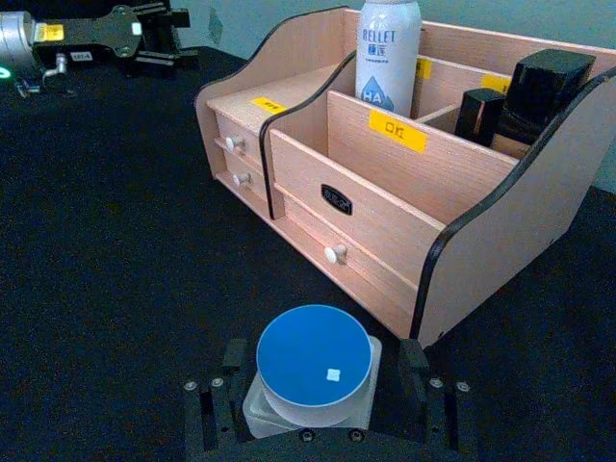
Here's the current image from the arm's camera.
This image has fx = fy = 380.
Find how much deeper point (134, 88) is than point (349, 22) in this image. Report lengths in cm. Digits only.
26.2
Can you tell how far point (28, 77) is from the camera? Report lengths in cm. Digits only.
37.3
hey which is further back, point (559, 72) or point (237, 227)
point (237, 227)
